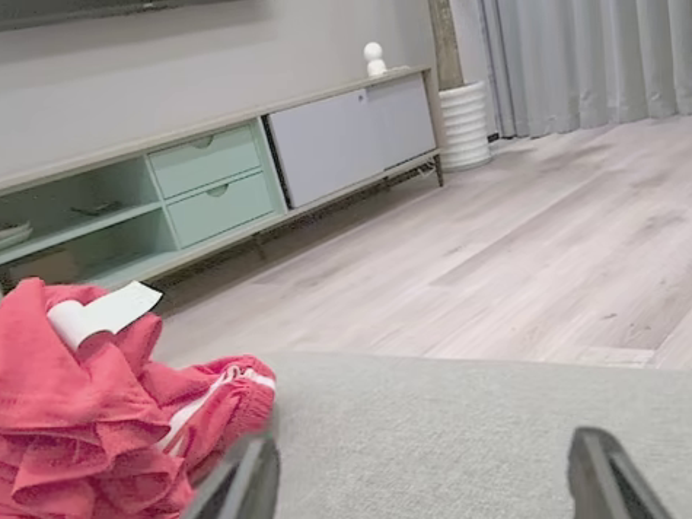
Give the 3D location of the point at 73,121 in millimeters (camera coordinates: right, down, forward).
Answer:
(-825, -405, 2377)

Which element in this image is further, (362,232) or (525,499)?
(362,232)

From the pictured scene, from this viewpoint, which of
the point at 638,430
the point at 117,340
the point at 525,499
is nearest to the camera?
the point at 525,499

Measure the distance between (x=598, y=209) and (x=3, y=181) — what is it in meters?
1.661

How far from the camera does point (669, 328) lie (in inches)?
50.48

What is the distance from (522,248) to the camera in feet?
6.621

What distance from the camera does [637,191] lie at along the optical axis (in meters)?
2.322

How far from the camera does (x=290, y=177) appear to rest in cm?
254.7

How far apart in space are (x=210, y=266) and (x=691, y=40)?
7.904ft

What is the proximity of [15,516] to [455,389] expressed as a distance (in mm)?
251

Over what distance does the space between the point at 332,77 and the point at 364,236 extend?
2.860 feet

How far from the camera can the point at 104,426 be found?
0.327 m

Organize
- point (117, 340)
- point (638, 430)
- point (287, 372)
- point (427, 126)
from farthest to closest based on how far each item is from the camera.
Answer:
point (427, 126)
point (287, 372)
point (117, 340)
point (638, 430)

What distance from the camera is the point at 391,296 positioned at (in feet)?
6.213

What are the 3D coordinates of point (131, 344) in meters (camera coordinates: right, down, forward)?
(-0.110, 0.045, 0.378)

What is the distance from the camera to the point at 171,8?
8.471 feet

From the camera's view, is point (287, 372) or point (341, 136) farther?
point (341, 136)

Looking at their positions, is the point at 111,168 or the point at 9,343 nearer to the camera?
the point at 9,343

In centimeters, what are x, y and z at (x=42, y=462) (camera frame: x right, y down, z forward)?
(-13.8, 9.2, 32.6)

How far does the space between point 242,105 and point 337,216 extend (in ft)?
1.866

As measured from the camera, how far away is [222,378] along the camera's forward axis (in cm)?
44.3

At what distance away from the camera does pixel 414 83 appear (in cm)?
305.5

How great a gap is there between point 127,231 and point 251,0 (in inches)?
42.64
